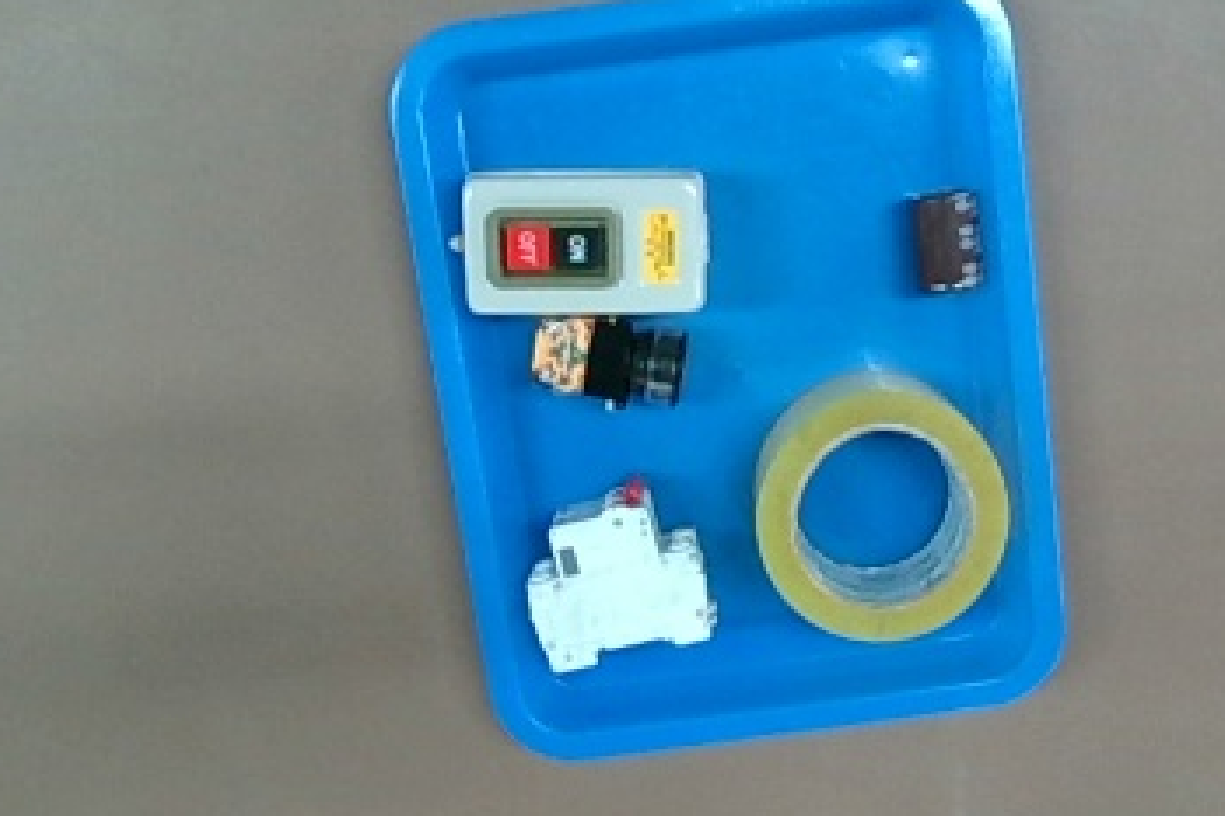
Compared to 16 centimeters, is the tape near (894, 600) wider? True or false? False.
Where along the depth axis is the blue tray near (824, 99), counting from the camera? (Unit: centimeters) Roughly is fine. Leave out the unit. 60
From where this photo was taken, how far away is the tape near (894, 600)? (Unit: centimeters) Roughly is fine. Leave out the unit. 61
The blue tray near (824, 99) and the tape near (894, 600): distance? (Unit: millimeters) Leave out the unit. 225
